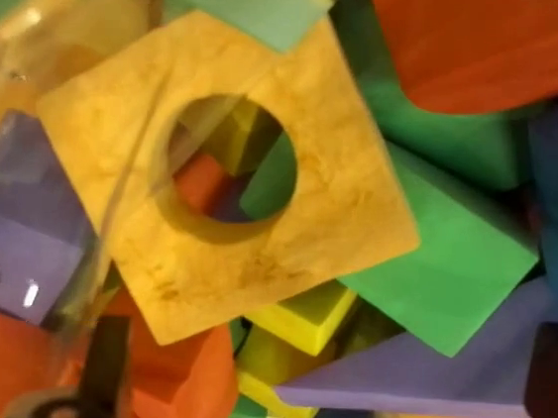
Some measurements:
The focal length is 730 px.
* **the point at (542, 410) distance from the green block at (443, 257):** 5 centimetres
* **greater camera distance (the point at (542, 410), the green block at (443, 257)):** The green block at (443, 257)
* **sensor-to-point at (46, 8) distance:** 20 centimetres
* **camera-to-point at (230, 412) distance:** 29 centimetres
* **nearer of the point at (352, 394) and the point at (2, 161):** The point at (2, 161)
* **distance camera to the point at (94, 300):** 23 centimetres
* **Euclidean distance the point at (230, 412) to the point at (352, 394):** 6 centimetres
